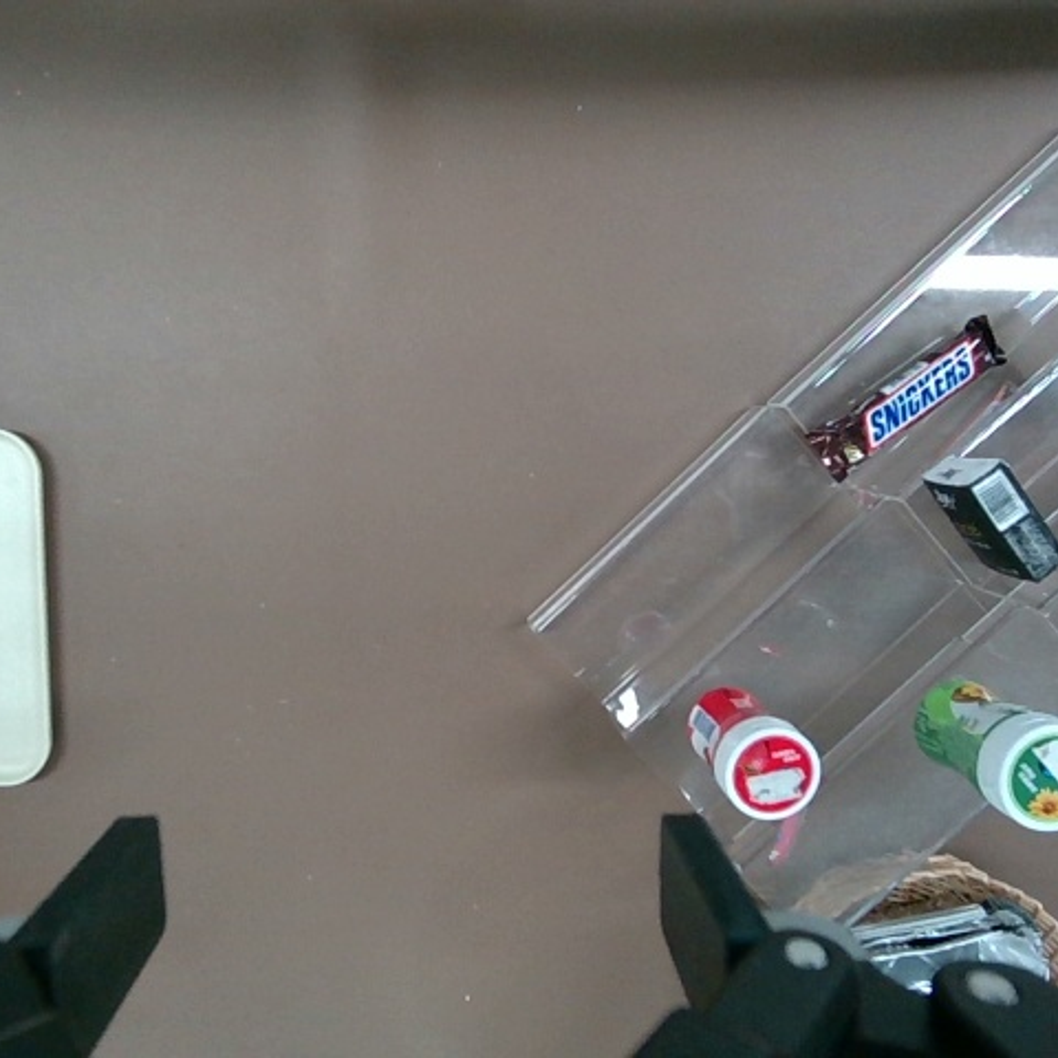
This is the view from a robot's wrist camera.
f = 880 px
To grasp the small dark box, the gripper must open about 4cm.
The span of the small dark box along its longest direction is 8cm.
